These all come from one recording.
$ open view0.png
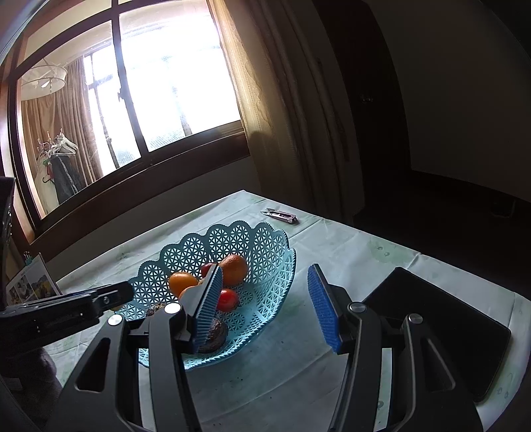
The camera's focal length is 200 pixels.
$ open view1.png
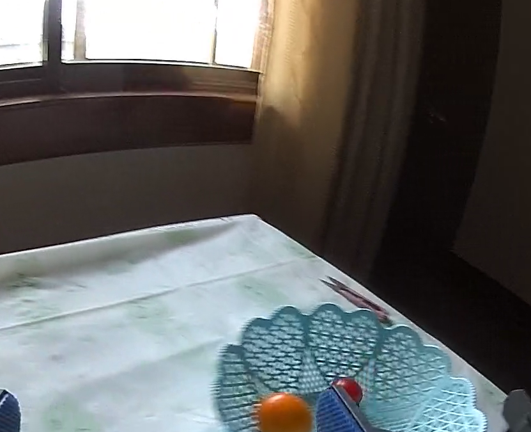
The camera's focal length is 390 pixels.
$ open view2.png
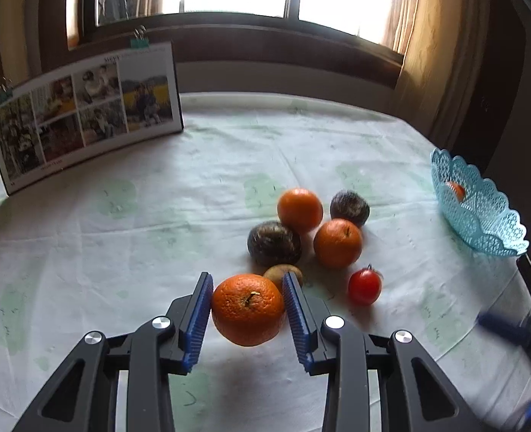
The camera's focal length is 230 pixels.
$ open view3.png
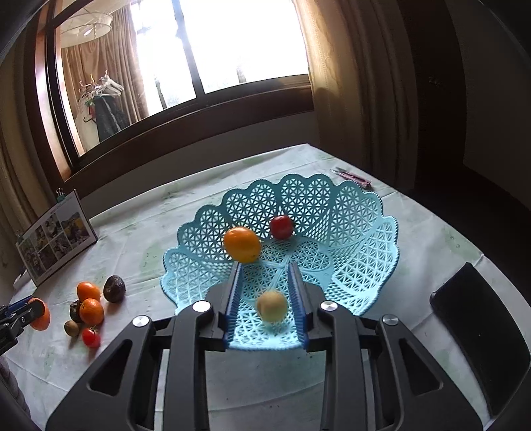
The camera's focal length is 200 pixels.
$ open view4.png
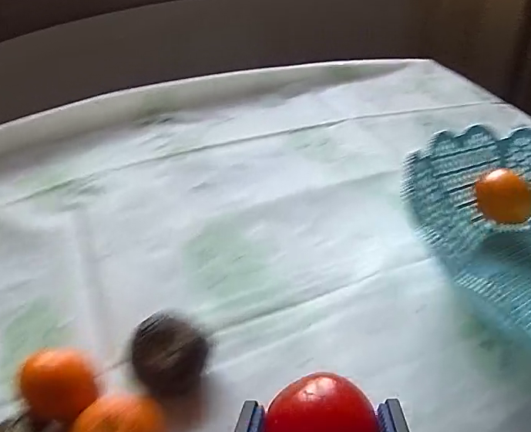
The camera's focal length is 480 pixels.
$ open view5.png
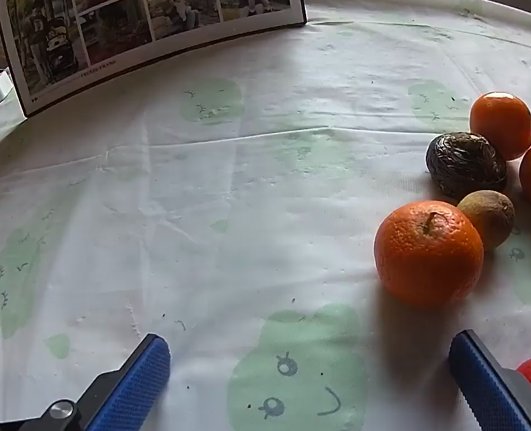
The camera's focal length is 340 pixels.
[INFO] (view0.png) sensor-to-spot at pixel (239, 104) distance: 31 inches
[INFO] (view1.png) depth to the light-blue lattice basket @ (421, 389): 12 inches
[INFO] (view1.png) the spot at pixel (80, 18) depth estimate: 27 inches
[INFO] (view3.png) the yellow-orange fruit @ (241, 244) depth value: 8 inches
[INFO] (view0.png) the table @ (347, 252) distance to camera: 10 inches
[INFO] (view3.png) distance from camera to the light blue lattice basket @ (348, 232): 8 inches
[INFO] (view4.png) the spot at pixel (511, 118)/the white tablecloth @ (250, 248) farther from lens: the spot at pixel (511, 118)
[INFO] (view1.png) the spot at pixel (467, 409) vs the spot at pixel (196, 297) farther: the spot at pixel (196, 297)
